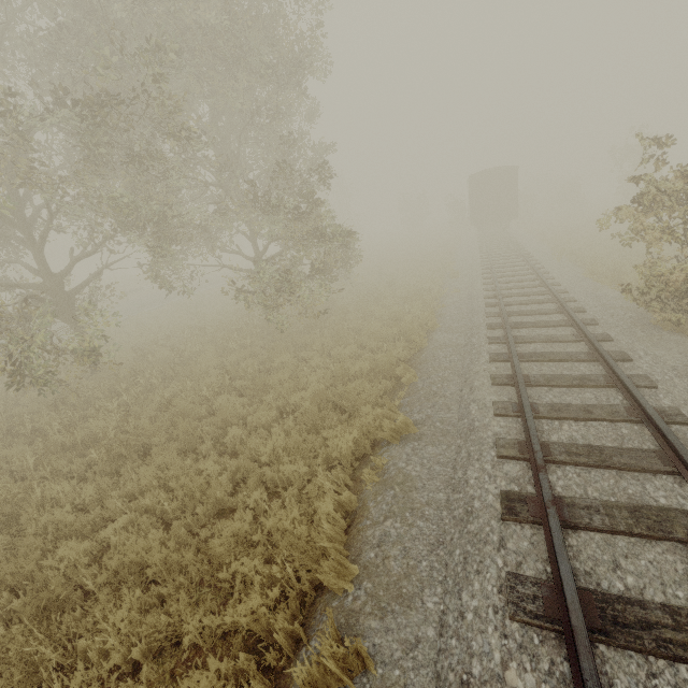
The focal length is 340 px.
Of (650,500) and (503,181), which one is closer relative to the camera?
(650,500)

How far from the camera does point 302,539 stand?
4.29 meters

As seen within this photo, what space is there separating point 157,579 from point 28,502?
3.52m

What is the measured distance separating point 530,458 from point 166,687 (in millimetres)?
4820

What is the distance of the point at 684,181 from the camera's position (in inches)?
269

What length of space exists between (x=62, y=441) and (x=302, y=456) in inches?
228

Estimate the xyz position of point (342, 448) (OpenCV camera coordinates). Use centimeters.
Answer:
(-3, 178, 584)

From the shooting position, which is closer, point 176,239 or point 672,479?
point 672,479

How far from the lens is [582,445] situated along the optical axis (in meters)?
4.64

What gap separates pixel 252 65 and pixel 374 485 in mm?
12513

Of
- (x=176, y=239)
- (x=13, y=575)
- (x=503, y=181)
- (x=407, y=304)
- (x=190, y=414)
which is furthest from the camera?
(x=503, y=181)

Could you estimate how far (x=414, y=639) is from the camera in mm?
3061

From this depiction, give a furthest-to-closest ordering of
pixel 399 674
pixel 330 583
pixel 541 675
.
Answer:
1. pixel 330 583
2. pixel 399 674
3. pixel 541 675

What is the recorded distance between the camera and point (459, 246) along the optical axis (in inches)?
1057

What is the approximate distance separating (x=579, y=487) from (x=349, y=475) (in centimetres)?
328

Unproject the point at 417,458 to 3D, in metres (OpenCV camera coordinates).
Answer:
(1.12, 1.74, 5.22)

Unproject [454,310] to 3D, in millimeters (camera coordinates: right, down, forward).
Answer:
(3786, -1164, 11820)

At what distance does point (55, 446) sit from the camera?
766 cm

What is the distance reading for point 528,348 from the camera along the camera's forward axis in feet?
25.5

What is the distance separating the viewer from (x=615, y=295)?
35.0 ft

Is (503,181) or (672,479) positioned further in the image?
(503,181)

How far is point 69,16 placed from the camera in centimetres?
1032

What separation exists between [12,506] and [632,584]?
9014 mm
